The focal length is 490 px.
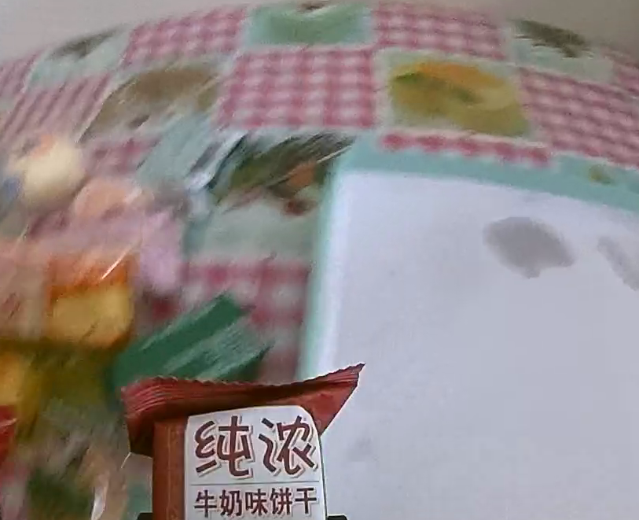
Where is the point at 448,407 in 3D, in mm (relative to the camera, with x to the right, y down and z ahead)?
(59, 62, 205)

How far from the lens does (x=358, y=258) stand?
0.261 m

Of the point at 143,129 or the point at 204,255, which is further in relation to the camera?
the point at 143,129

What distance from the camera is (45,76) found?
45.3 centimetres

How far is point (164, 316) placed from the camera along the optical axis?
0.803 feet

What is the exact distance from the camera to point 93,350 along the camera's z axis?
0.687ft

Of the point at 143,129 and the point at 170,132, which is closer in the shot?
the point at 170,132

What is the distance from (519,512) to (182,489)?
5.97 inches

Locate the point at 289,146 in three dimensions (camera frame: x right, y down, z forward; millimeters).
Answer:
(-18, -80, 332)

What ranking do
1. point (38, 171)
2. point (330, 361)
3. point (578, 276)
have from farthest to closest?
point (38, 171) → point (578, 276) → point (330, 361)

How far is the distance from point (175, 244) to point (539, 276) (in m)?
0.201

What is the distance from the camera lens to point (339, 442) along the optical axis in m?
0.197

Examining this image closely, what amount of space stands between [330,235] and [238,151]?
0.104 metres

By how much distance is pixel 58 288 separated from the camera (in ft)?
0.651

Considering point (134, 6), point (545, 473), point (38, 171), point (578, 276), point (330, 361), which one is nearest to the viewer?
point (545, 473)

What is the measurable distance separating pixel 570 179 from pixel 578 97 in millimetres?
174

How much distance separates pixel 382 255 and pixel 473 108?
17.7 centimetres

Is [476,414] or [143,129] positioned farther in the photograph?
[143,129]

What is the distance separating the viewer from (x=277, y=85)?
0.386 meters

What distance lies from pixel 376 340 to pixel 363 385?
2.5cm

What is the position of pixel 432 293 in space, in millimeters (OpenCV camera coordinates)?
(58, 15, 245)

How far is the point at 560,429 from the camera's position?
0.196 m

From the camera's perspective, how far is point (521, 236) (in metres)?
0.269
